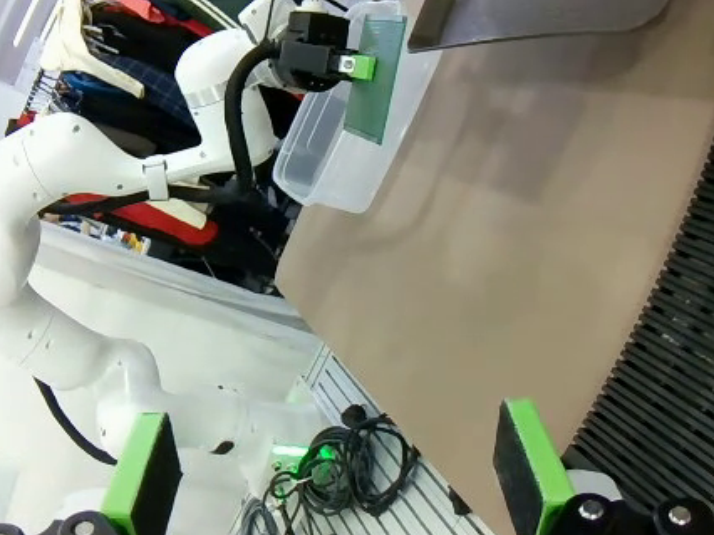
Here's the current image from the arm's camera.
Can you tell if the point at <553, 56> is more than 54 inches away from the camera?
No.
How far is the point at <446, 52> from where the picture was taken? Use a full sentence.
In camera coordinates, the point at <446, 52> has a depth of 33.8 inches.
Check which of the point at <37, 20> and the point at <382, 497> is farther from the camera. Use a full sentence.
Of the point at <37, 20> and the point at <382, 497>, the one sitting further away is the point at <37, 20>.
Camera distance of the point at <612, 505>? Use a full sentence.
The camera is separated from the point at <612, 505> by 3.9 inches.
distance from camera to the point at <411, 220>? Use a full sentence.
From the lens, the point at <411, 220> is about 31.5 inches away.
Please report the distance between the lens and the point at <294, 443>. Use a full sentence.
The range from the camera to the point at <294, 443> is 40.4 inches.
